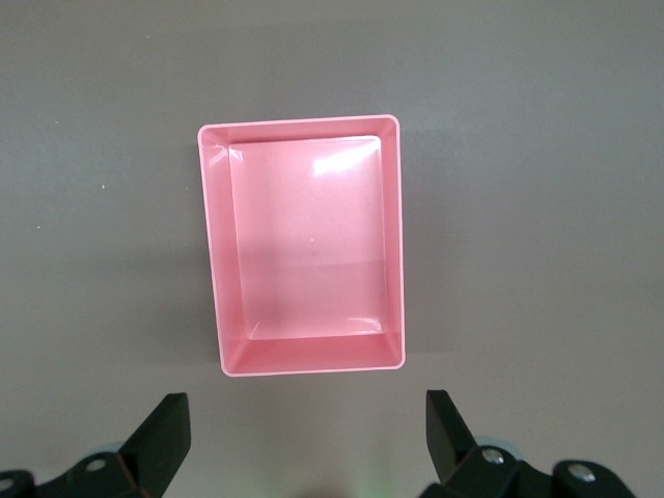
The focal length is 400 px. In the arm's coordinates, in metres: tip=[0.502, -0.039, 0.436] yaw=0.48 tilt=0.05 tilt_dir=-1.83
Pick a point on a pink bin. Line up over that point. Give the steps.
Pink bin: at (303, 192)
Spot straight below the gripper: (334, 245)
Gap right in the picture ≈ -0.044 m
Gap up in the picture ≈ 0.079 m
Picture right, in the arm's axes = (cos(yaw), sin(yaw)) = (cos(0.48), sin(0.48)) = (0.887, 0.462)
Picture up, in the arm's axes = (-sin(yaw), cos(yaw)) = (-0.462, 0.887)
Move = gap right · picture right + gap up · picture up = -0.044 · (0.887, 0.462) + 0.079 · (-0.462, 0.887) = (-0.076, 0.050) m
Target = tip + move = (0.502, -0.039) + (-0.076, 0.050) = (0.426, 0.011) m
Length of the move = √((-0.076)² + 0.050²) = 0.091 m
Lined up already (within 0.02 m)? 0.091 ≥ 0.02, so no
